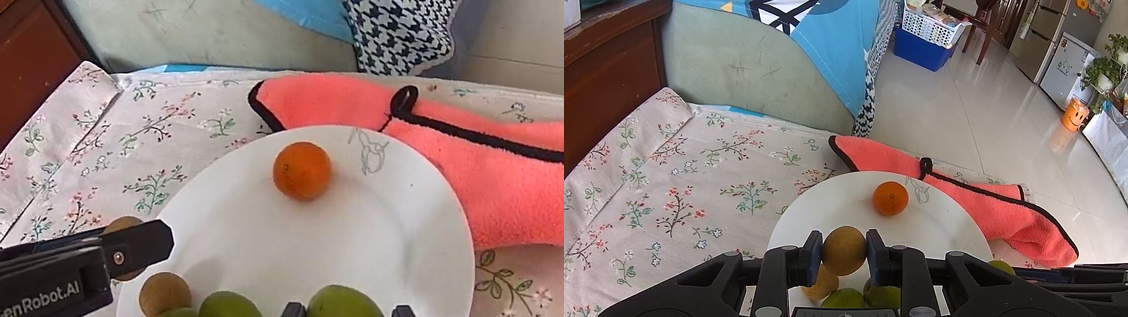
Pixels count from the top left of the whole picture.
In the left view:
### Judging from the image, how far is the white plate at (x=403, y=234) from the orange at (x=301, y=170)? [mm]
65 mm.

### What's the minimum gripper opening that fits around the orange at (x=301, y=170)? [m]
0.034 m.

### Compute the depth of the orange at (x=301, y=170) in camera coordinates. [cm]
25.6 cm.

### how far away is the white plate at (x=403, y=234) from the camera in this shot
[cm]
23.6 cm.

